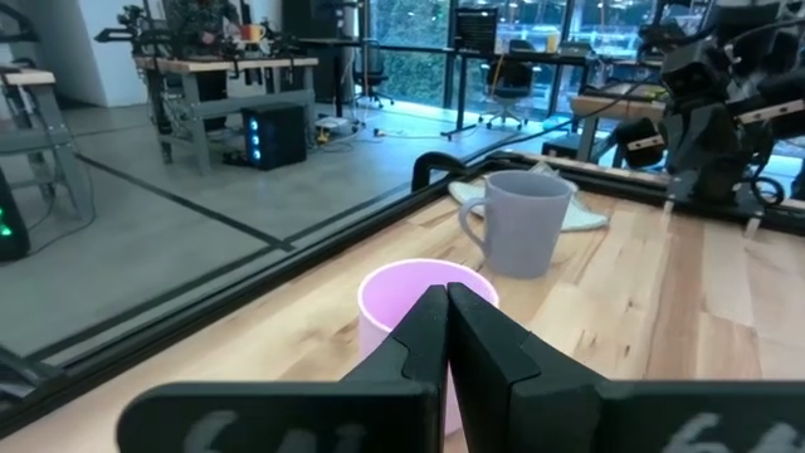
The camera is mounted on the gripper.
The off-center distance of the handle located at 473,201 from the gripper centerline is 5.9 cm right.
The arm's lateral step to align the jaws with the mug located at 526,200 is 10.4 cm right.
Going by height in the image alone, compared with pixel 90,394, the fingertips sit higher.
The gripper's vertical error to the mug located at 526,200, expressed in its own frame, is 5.2 cm down.
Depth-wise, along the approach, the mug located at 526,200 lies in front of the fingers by 28.4 cm.
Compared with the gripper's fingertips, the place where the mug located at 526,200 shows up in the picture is higher.
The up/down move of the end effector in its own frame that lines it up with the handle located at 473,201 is 6.2 cm down.
